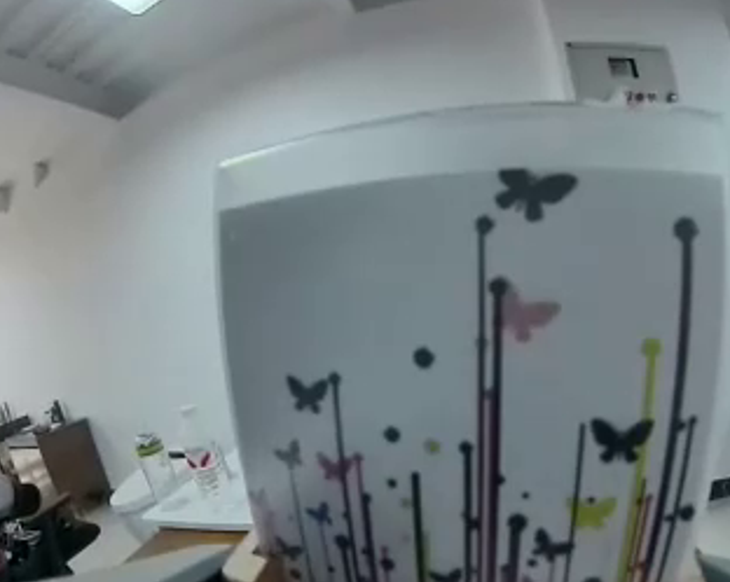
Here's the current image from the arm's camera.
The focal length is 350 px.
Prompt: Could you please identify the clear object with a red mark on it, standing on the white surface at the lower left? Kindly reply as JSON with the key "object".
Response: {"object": "bottle"}

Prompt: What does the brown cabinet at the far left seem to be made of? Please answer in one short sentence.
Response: It seems to be made of wood.

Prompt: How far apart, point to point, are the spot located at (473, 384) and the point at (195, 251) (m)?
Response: 2.209

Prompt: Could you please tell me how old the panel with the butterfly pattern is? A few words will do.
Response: Can't tell from the photo.

